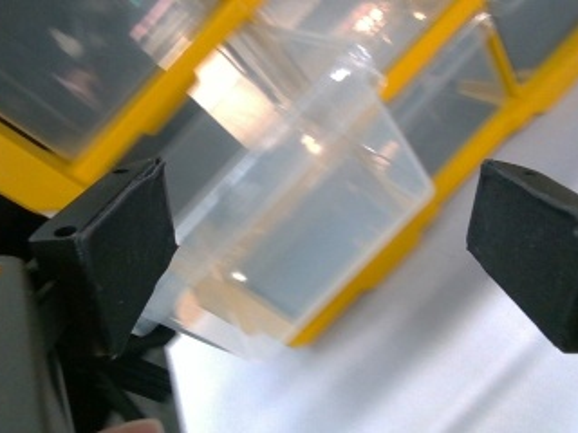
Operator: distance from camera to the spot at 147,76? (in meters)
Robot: About 0.20 meters.
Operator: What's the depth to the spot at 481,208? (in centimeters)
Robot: 10 centimeters or so.
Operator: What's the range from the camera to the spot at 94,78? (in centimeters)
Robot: The depth is 19 centimeters.
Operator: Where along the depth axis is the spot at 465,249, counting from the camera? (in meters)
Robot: Approximately 0.28 meters.
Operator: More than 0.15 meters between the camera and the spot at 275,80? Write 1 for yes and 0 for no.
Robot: 1
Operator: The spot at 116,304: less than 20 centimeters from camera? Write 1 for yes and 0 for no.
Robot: 1
